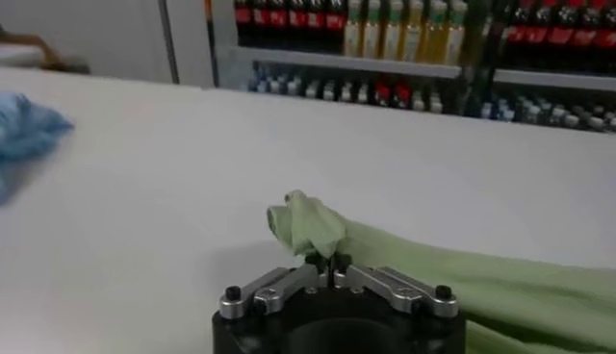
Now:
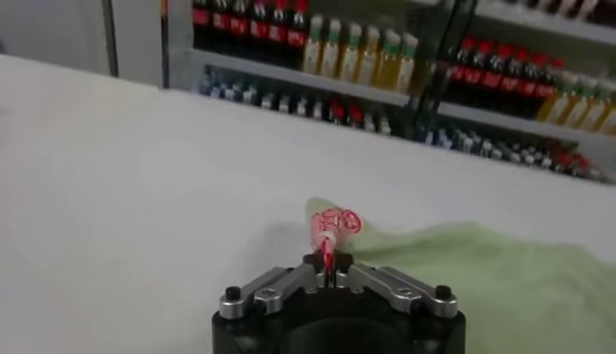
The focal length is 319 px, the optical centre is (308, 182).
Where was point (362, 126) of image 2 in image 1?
[410, 105]
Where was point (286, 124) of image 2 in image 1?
[318, 110]
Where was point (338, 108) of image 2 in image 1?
[384, 88]
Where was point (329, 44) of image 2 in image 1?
[369, 23]
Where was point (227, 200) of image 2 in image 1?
[256, 186]
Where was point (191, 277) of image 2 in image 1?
[219, 254]
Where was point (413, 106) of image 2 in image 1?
[466, 76]
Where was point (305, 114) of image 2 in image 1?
[350, 99]
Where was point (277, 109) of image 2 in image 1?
[321, 96]
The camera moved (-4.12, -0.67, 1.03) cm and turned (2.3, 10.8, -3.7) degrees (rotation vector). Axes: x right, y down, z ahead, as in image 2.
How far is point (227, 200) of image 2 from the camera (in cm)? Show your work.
In image 1: (256, 186)
Lens distortion: small
With the camera's turn undone = (256, 186) rotated by (-2.3, -10.8, 3.7) degrees = (191, 194)
Parallax in x = 191 - 227 = -36 px
Pixels from centre = 191 - 308 = -117 px
Depth = (focal length · move right - pixels from centre · move ahead) / parallax = (319 · (-4.12) - (-117) · 1.03) / (-36) = (-1314.28 - (-120.51)) / (-36) = -1193.77 / (-36) = 33.2 cm
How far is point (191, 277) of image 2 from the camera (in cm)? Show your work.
In image 1: (219, 254)
Lens distortion: small
With the camera's turn undone = (219, 254) rotated by (-2.3, -10.8, 3.7) degrees = (143, 265)
Parallax in x = 143 - 191 = -48 px
Pixels from centre = 143 - 308 = -165 px
Depth = (focal length · move right - pixels from centre · move ahead) / parallax = (319 · (-4.12) - (-165) · 1.03) / (-48) = (-1314.28 - (-169.95)) / (-48) = -1144.33 / (-48) = 23.8 cm
